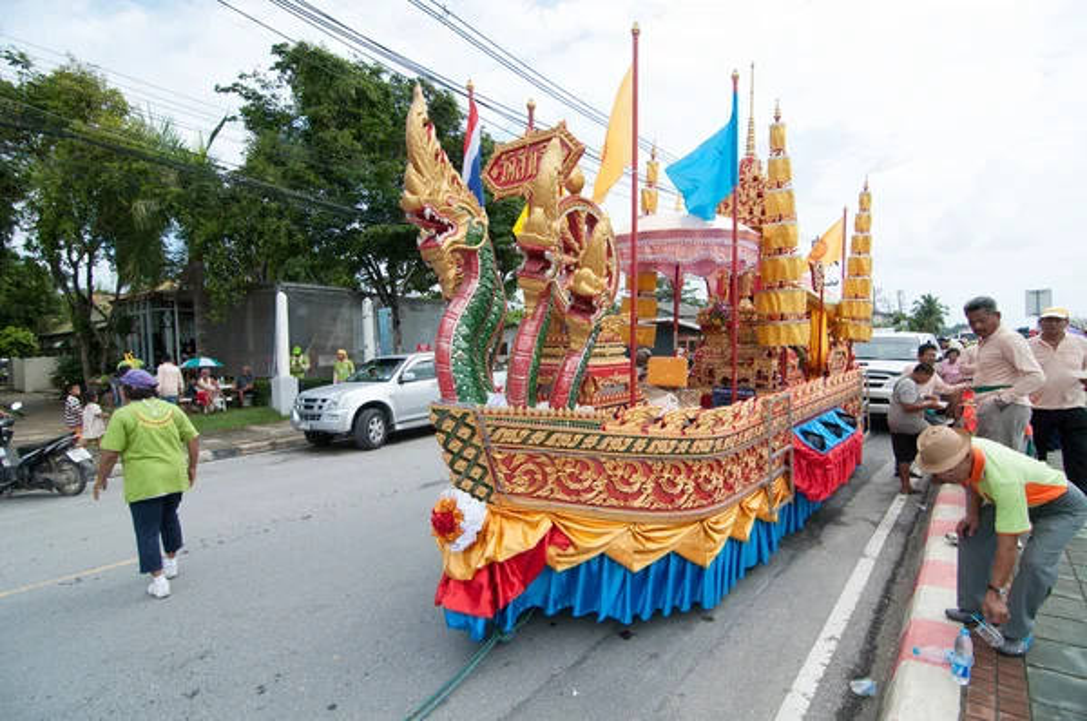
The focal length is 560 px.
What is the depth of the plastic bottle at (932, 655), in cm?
242.0
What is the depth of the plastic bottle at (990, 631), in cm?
246.3
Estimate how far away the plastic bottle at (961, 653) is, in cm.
222.7
